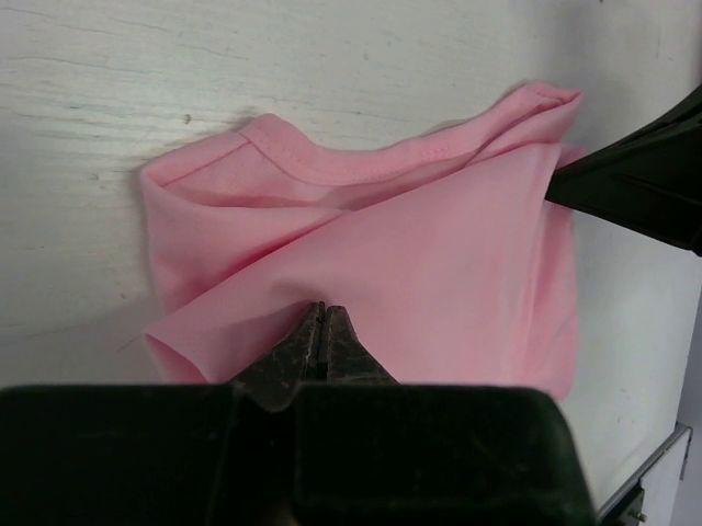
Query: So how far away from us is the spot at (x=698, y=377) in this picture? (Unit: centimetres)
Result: Looks like 63.4 cm.
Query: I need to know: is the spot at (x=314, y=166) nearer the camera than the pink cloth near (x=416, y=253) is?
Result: Yep
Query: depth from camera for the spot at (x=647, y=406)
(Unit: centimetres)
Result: Around 52.0 cm.
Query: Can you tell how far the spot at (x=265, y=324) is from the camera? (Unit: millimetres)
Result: Around 154 mm.
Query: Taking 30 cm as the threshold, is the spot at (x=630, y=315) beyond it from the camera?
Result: Yep
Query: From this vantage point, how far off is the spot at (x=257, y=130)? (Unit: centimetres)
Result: Depth: 14.6 cm.
